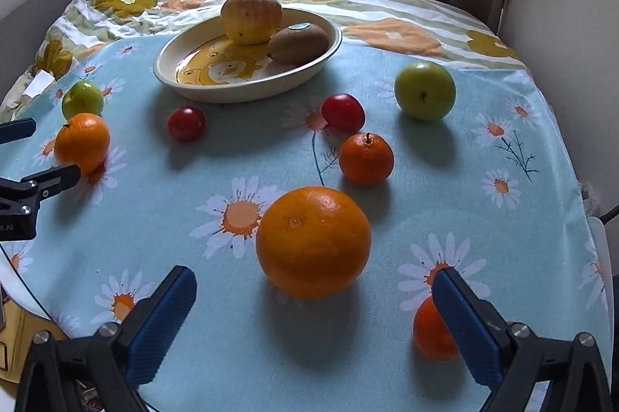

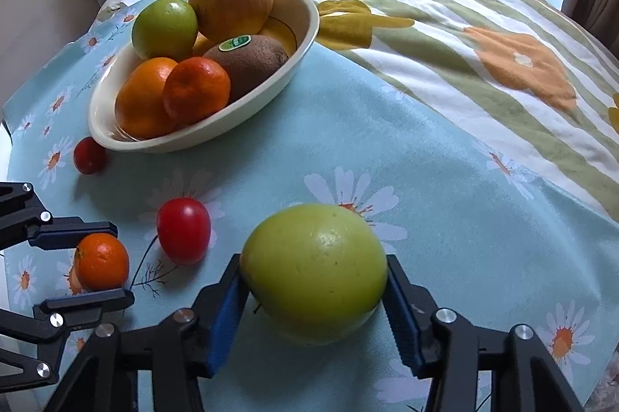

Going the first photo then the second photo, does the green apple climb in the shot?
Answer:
no
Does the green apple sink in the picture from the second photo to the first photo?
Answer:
no
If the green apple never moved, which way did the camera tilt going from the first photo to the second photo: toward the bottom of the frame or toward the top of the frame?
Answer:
toward the top of the frame
